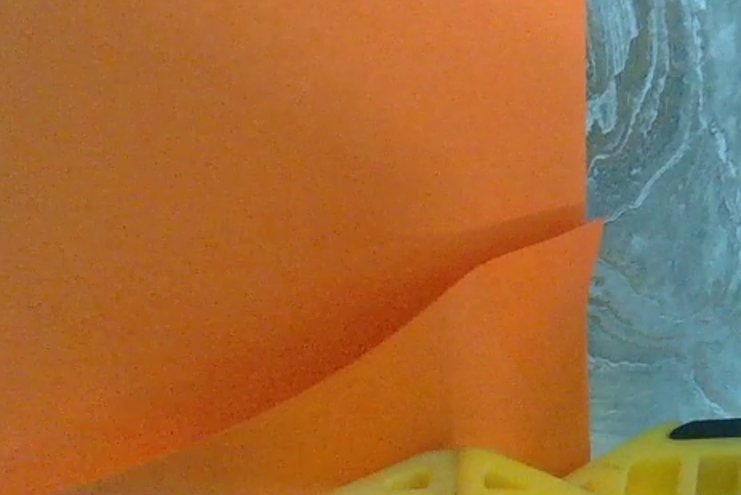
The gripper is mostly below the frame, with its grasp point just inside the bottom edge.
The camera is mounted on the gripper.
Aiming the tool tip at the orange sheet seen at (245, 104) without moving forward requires 2.4 centimetres to the left and 5.6 centimetres up.
